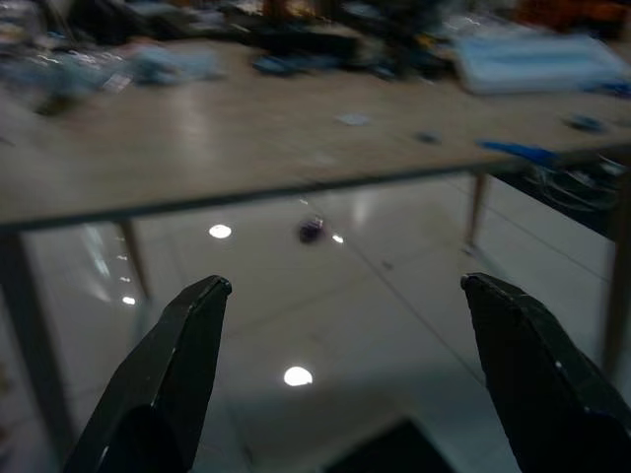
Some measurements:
Which one is less deep in the scene, the spot at pixel (x=528, y=318) or the spot at pixel (x=45, y=122)? Answer: spot at pixel (x=528, y=318)
Looking at this photo, what's the depth of the spot at pixel (x=344, y=172) in millimeters? Just the number. Answer: 420
How far off is the spot at pixel (x=560, y=393) from whoever took this picture in millimeters? Just the number. Answer: 70
Which one is deeper in the image, the spot at pixel (x=547, y=324) or the spot at pixel (x=95, y=216)? Answer: spot at pixel (x=95, y=216)
How far does the spot at pixel (x=100, y=410) lie from the point of view of this shot in millimeters? Just the number. Answer: 70
How much is the distance from the spot at pixel (x=528, y=318) to the spot at pixel (x=45, y=122) in millimeters? Just the number. Answer: 610
